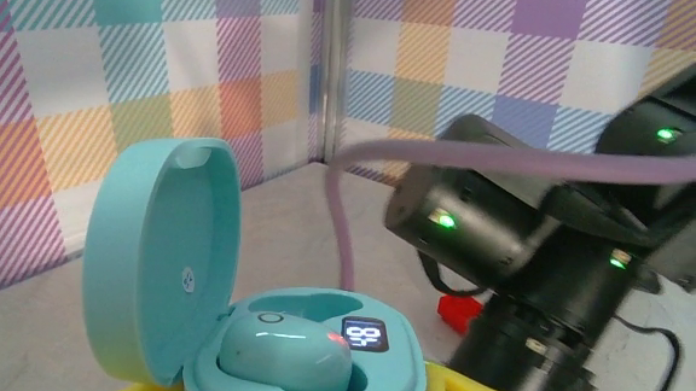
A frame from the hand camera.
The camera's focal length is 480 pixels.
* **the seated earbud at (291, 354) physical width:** 11 millimeters
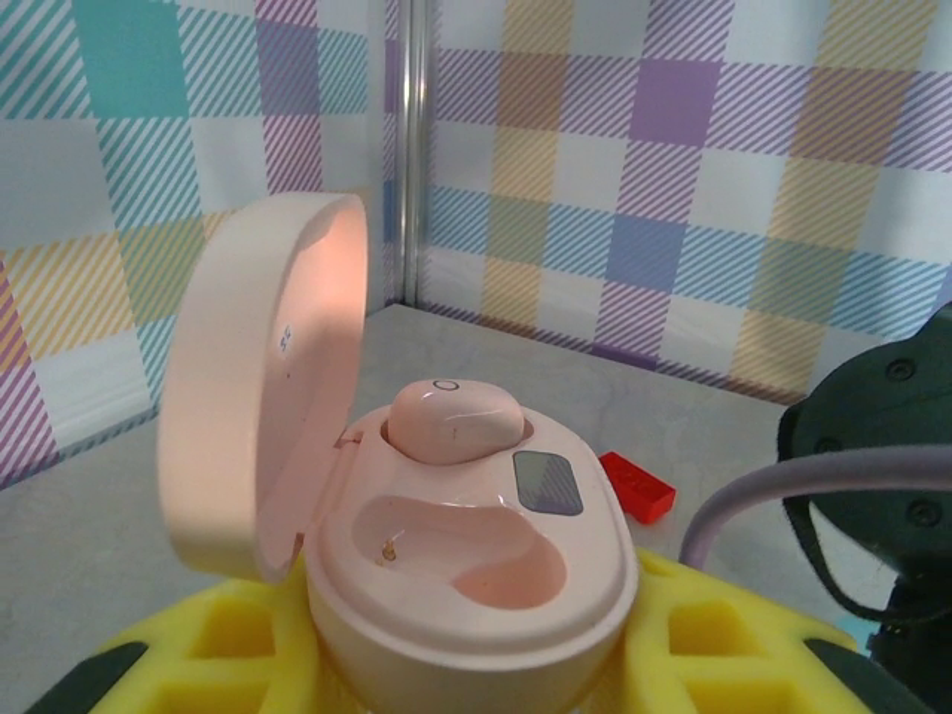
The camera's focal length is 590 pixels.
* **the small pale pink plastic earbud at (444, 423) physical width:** 12 millimeters
